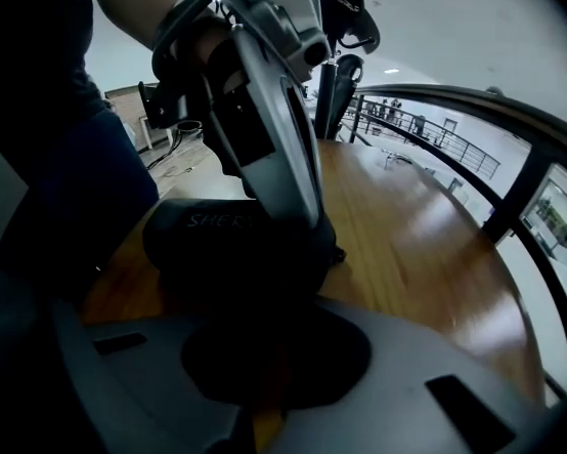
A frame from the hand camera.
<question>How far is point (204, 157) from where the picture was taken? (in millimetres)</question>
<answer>Looking through the camera, point (204, 157) is about 2199 mm away.</answer>
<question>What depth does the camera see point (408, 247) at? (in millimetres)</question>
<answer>From the viewpoint of this photo, point (408, 247) is 157 mm away.</answer>
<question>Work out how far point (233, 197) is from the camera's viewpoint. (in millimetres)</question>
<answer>As far as I can tell, point (233, 197) is 207 mm from the camera.</answer>
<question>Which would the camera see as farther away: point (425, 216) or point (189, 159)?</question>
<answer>Measured from the camera, the farther of point (425, 216) and point (189, 159) is point (189, 159).</answer>
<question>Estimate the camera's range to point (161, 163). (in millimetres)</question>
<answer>Point (161, 163) has a depth from the camera of 2062 mm.</answer>
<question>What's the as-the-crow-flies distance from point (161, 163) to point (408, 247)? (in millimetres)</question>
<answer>The straight-line distance between point (161, 163) and point (408, 247) is 3116 mm.</answer>
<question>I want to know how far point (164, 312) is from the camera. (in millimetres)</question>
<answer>The distance from the camera to point (164, 312) is 101 mm.</answer>
